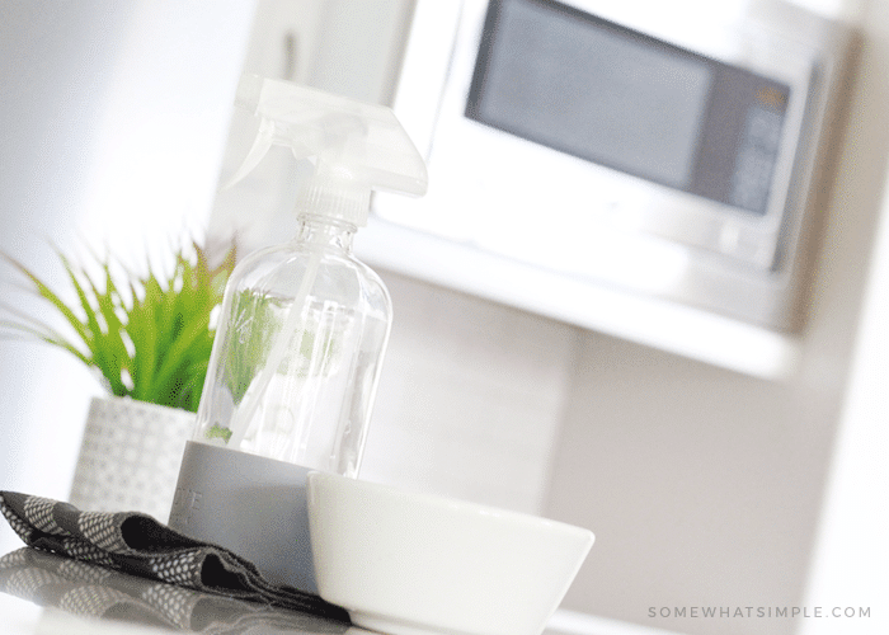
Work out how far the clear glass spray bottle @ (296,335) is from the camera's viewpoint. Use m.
0.656m or so.
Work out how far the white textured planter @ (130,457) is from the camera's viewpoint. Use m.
0.814m or so.
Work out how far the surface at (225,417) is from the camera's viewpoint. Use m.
0.658m or so.
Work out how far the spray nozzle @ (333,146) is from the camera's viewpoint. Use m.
0.652m or so.
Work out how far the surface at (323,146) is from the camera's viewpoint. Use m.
0.653m or so.
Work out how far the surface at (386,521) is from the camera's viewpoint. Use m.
0.565m or so.
